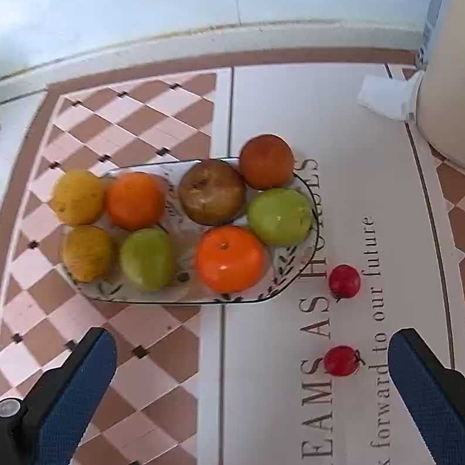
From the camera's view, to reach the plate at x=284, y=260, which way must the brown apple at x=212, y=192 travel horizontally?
right
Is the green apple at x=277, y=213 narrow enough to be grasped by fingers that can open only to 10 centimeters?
yes
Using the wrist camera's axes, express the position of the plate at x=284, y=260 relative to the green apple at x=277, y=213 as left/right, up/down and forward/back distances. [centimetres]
right 0.8 centimeters / down 4.4 centimeters / forward 3.0 centimeters
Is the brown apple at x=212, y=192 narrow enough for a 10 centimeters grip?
yes
